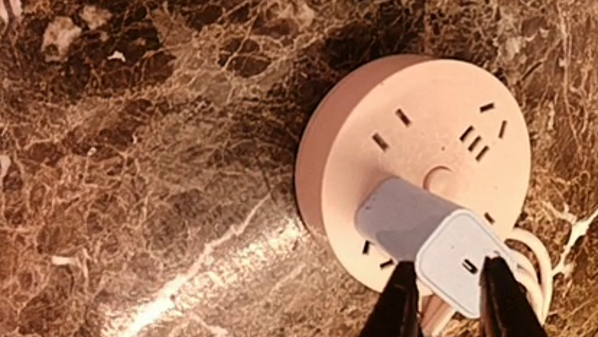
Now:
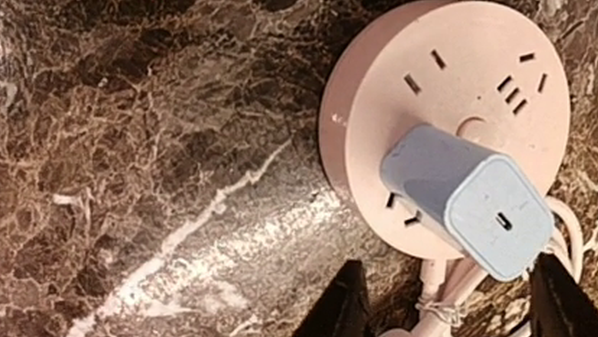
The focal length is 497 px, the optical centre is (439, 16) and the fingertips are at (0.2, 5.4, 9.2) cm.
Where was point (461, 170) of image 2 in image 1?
[429, 221]
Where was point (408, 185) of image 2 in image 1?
[380, 236]
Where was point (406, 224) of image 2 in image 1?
[381, 267]
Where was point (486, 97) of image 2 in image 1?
[449, 147]
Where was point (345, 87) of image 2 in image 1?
[318, 146]
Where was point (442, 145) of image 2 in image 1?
[410, 198]
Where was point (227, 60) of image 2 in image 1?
[206, 124]
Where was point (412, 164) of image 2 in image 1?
[383, 216]
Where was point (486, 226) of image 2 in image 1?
[453, 271]
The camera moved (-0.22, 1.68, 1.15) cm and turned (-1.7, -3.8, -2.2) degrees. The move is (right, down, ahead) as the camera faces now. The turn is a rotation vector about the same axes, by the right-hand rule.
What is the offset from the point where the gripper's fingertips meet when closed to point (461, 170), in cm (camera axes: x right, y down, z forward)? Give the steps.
Same point in image 1: (429, 221)
Lens distortion: too large to triangulate
Estimated depth ≈ 13.1 cm
Right of the camera = (x − centre x) × depth ÷ focal length = (461 − 439) × 13.1 ÷ 497 = 0.6 cm
Down from the camera = (y − centre y) × depth ÷ focal length = (170 − 16) × 13.1 ÷ 497 = 4.1 cm
From the fingertips = (right, down, depth) − fingertips = (0.6, 4.1, 13.1) − (0.2, 5.4, 9.2) = (0.4, -1.3, 3.9) cm
Between the fingers? no
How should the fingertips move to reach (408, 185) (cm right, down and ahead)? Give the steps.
Same point in image 1: (380, 236)
Lens distortion: too large to triangulate
Estimated depth ≈ 14.4 cm
Right of the camera ≈ -1.0 cm
Down from the camera ≈ 5.1 cm
From the fingertips = (right, down, depth) − fingertips = (-1.0, 5.1, 14.4) − (0.2, 5.4, 9.2) = (-1.2, -0.3, 5.2) cm
Between the fingers? no
